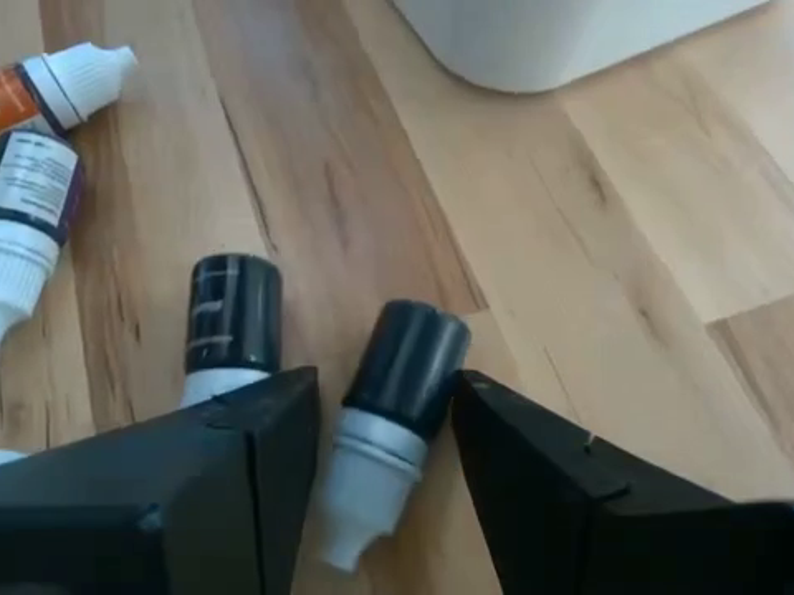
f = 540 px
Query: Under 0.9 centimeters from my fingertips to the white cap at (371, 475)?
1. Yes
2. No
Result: 2
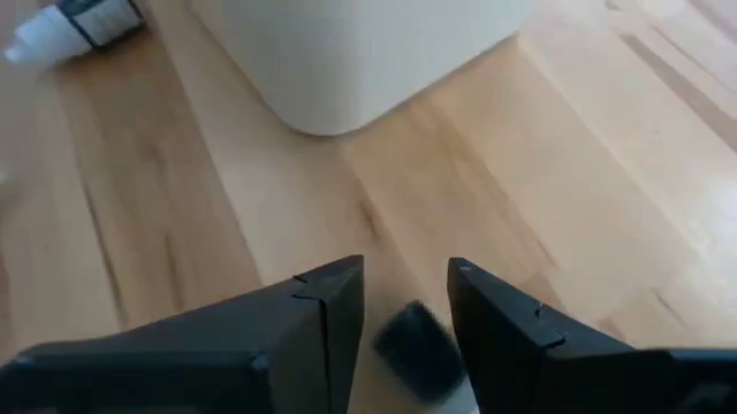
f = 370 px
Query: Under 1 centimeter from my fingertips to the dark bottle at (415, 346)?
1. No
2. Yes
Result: 1
